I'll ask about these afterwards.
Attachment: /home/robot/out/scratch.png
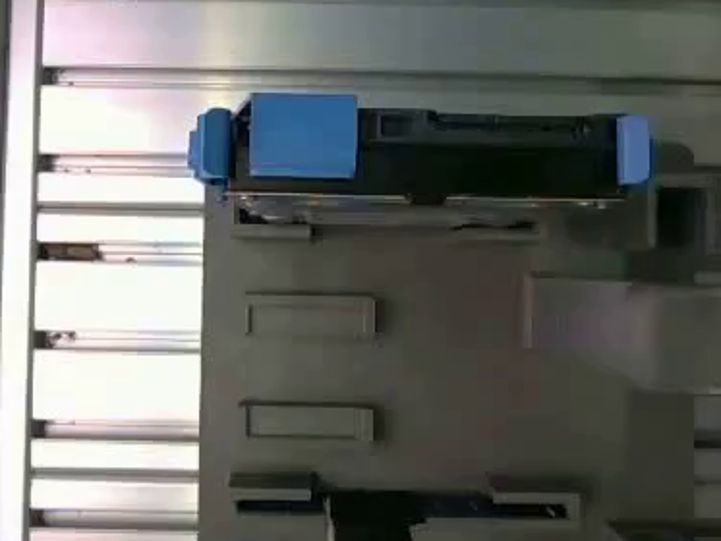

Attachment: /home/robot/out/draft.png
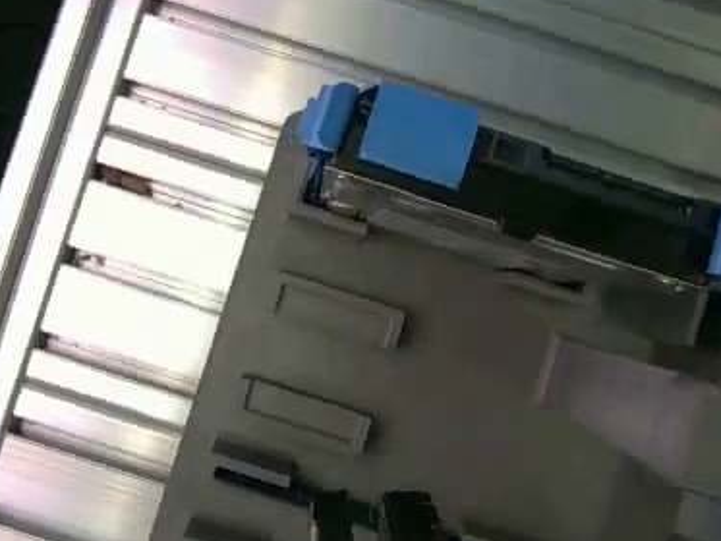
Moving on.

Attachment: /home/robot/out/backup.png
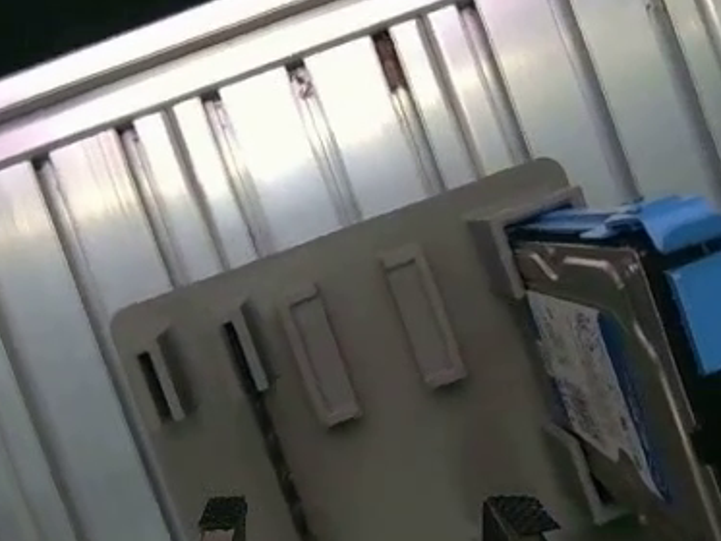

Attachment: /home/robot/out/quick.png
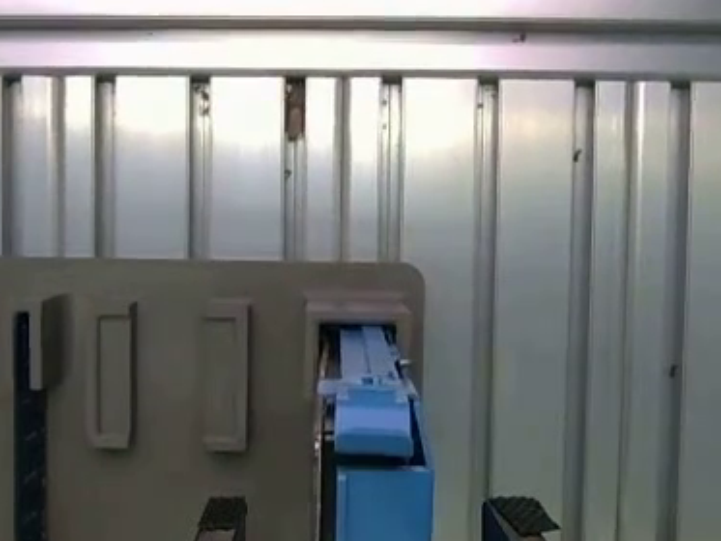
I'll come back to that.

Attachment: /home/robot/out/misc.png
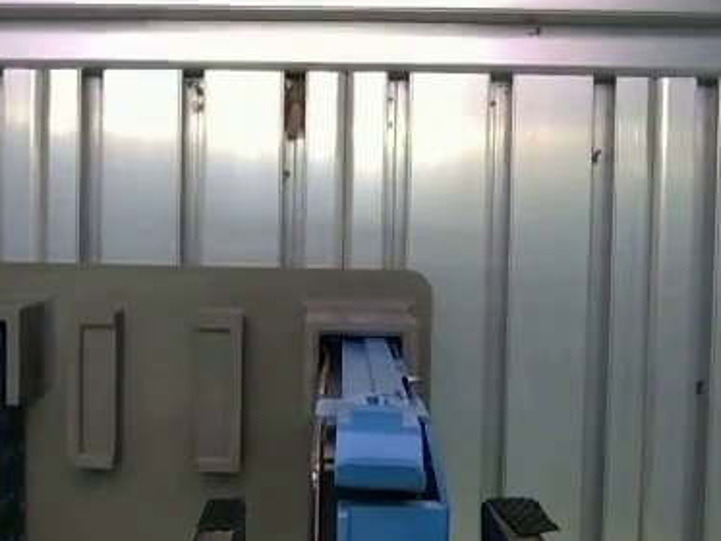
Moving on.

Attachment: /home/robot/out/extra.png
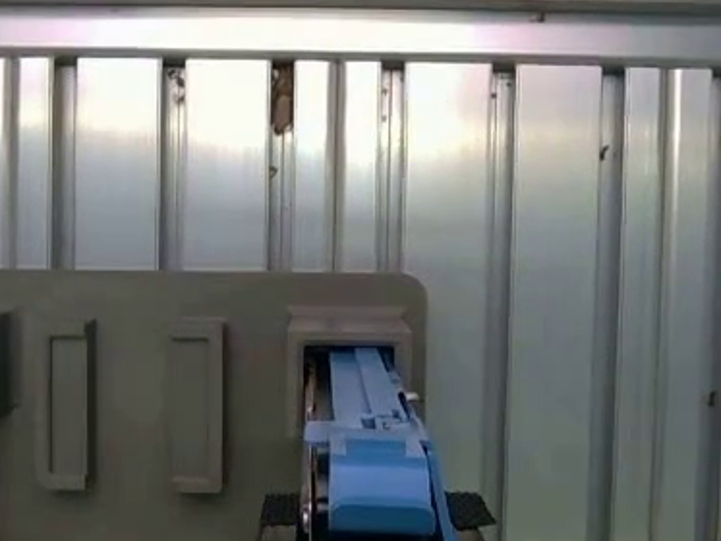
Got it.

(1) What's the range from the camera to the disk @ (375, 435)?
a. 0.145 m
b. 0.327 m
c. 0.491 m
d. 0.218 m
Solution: a
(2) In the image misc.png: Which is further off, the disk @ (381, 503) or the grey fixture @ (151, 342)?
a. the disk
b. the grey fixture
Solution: b
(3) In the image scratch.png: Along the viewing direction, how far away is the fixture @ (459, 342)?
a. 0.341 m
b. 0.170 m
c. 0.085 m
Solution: a
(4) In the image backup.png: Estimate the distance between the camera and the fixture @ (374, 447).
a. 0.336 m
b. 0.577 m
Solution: a
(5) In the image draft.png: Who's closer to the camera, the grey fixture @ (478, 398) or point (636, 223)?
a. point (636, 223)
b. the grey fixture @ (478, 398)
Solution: a
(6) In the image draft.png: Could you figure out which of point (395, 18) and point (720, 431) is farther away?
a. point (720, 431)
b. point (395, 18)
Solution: b
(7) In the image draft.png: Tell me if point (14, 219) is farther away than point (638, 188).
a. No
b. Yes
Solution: b
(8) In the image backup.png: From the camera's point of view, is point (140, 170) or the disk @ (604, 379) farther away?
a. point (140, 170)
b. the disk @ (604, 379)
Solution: a
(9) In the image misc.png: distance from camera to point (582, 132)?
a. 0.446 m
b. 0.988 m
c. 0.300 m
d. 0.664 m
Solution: c
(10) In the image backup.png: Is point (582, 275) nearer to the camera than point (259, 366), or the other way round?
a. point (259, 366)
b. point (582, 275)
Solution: b
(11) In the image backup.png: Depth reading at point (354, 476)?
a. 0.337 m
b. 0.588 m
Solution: a
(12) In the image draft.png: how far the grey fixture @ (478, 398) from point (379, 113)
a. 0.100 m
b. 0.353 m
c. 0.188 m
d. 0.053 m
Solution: c
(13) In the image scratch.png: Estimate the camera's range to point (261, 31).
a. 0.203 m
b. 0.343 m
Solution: b
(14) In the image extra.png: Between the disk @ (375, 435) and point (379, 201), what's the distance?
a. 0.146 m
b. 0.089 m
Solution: a
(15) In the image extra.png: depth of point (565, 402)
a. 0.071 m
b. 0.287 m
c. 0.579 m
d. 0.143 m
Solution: b
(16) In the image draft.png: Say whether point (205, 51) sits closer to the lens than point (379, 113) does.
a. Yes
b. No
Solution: b
